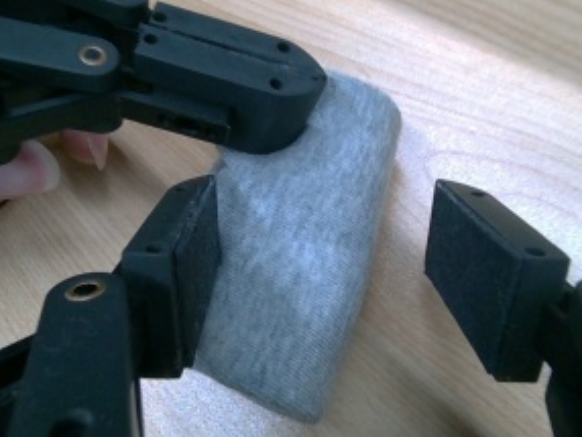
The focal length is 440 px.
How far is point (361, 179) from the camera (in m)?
0.093
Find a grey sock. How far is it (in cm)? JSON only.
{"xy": [302, 194], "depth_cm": 9.1}
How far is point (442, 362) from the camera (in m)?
0.103
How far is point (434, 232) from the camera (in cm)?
9.0
